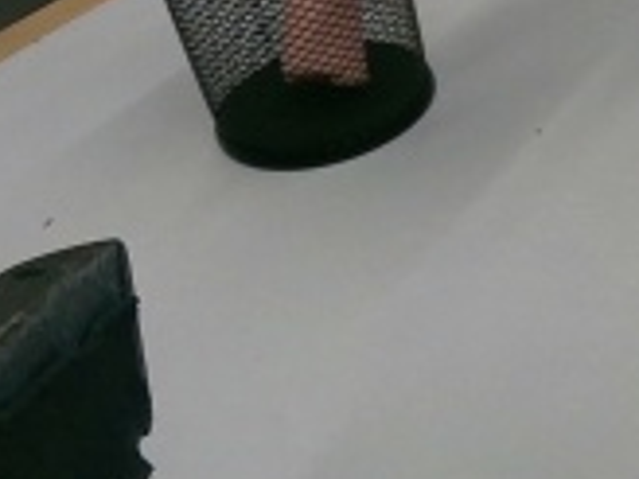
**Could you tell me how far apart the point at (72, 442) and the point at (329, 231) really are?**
The distance separating the point at (72, 442) and the point at (329, 231) is roughly 18.4cm.

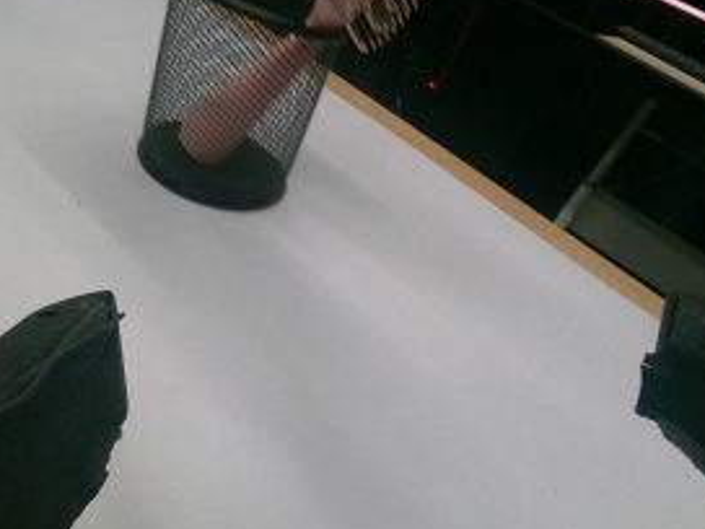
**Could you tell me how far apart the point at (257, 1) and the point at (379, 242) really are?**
The distance separating the point at (257, 1) and the point at (379, 242) is roughly 14.4cm.

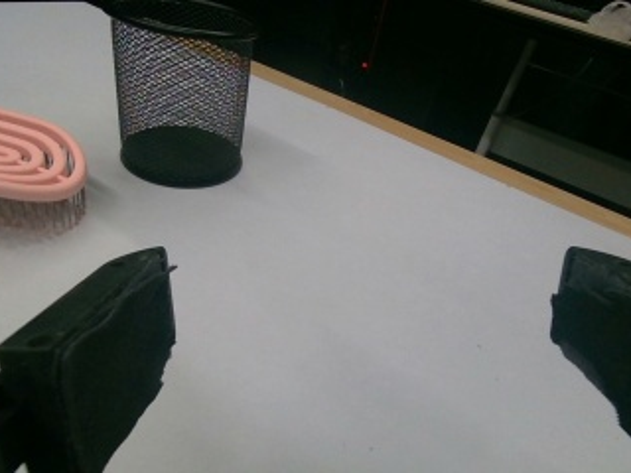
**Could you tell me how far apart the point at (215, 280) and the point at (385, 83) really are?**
The distance separating the point at (215, 280) and the point at (385, 83) is roughly 195.2cm.

